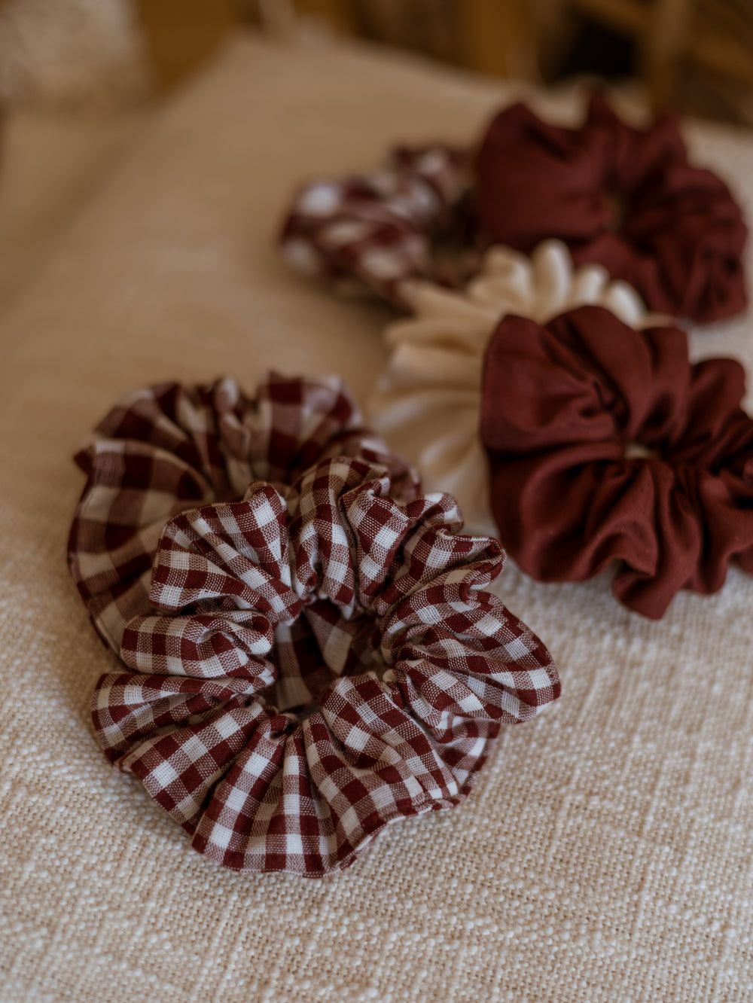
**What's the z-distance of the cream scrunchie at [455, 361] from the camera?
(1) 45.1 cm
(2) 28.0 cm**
(1) 45.1 cm

